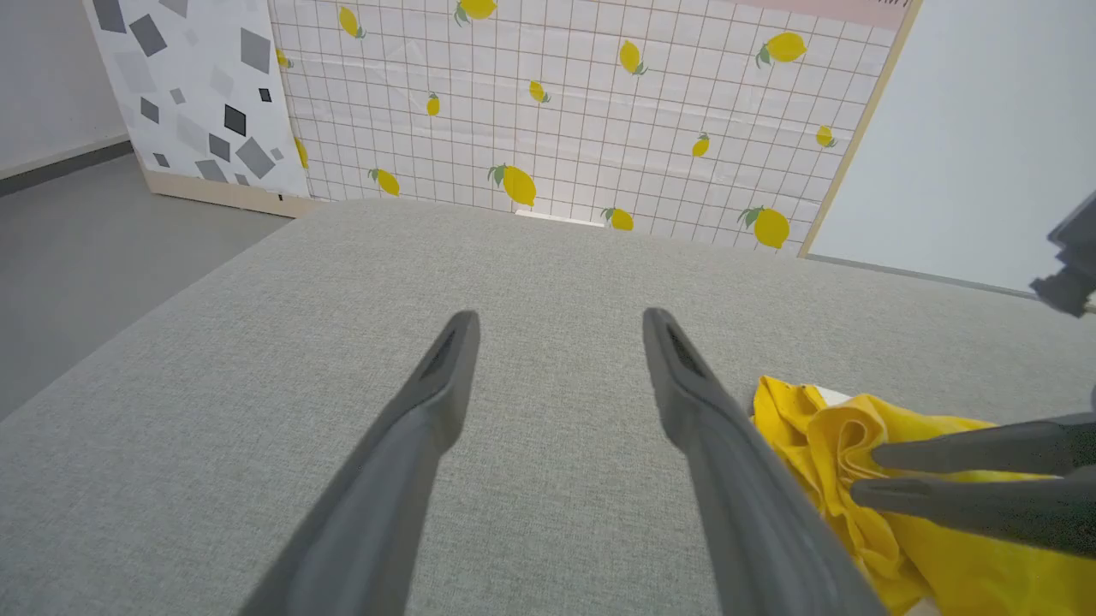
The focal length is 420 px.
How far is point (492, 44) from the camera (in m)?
0.835
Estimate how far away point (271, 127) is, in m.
1.021
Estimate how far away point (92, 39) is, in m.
1.233
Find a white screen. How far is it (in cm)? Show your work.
Location: (599, 112)
Edge pixels: (292, 127), (857, 127)
Apparent span = 857 − 292 = 565 px
Physical span ≈ 126.2 cm
Distance from the camera = focal length × physical span / apparent span = 420 × 126.2 / 565 = 93.8 cm
